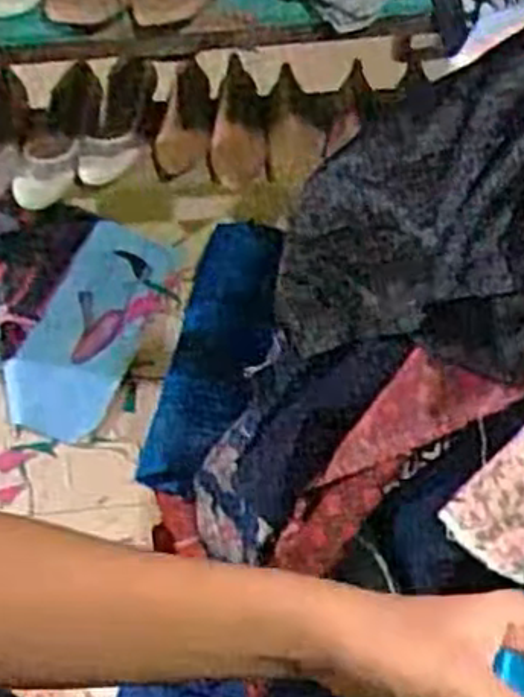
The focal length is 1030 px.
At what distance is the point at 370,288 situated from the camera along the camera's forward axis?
0.84m

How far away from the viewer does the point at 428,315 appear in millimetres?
783

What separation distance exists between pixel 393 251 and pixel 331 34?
0.46m

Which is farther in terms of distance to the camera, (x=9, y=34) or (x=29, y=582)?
(x=9, y=34)

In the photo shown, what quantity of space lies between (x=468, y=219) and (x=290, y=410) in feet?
0.99

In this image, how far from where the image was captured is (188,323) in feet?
5.58

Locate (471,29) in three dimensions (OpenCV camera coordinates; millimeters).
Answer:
(234, -355, 1160)

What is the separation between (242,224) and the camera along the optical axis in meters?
1.77

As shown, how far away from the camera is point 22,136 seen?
1572mm

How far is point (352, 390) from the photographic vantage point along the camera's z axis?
91.3cm

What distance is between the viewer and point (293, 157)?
1693 millimetres

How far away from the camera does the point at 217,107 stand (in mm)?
1696

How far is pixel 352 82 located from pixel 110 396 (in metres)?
0.62

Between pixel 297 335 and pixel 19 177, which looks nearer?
pixel 297 335

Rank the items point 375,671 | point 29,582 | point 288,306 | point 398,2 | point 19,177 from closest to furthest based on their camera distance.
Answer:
point 375,671 < point 29,582 < point 288,306 < point 398,2 < point 19,177

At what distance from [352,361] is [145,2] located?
516 mm

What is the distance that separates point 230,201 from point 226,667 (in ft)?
4.67

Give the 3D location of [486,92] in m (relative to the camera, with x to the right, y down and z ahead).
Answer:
(0.171, -0.195, 0.787)

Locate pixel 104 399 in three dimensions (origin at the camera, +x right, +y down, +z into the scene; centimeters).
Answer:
(-24.6, 8.1, 164.6)

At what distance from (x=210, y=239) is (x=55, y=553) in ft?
4.48

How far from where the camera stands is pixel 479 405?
0.78 metres

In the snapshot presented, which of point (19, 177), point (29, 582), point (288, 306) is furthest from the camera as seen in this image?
point (19, 177)

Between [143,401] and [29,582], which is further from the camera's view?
[143,401]
